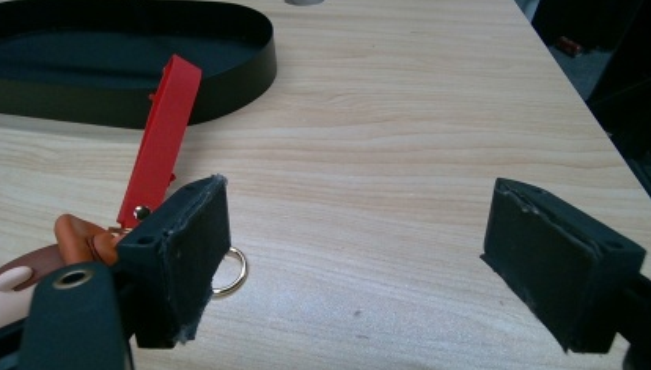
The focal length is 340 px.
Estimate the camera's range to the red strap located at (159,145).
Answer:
0.167 meters.
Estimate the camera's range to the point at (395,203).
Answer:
0.174 meters.
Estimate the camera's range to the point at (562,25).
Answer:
1.767 meters.
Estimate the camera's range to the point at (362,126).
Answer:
0.222 meters.
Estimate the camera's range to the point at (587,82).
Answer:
1.573 meters.
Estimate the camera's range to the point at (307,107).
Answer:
0.239 meters.
